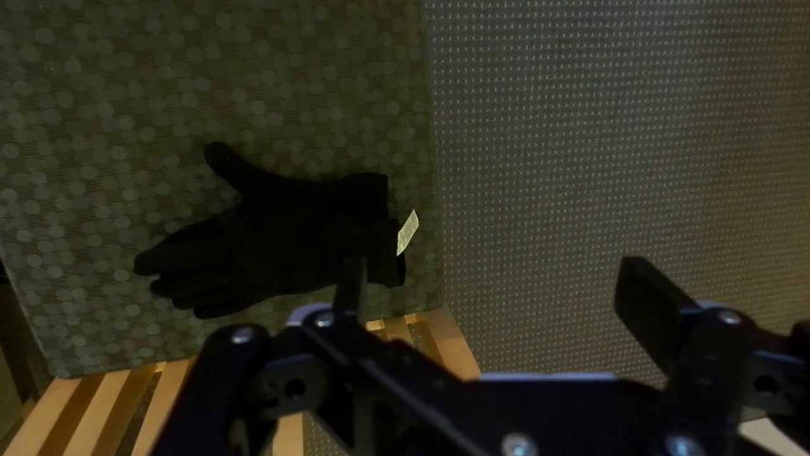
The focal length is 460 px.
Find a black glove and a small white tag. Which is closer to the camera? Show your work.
Black glove: pixel (276, 255), depth ≈ 44.4 cm
Small white tag: pixel (412, 223), depth ≈ 50.8 cm
Comparison: 44.4 < 50.8
Closer to the camera: black glove
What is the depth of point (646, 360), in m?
1.610
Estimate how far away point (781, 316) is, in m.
1.682
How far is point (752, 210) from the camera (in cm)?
149.9
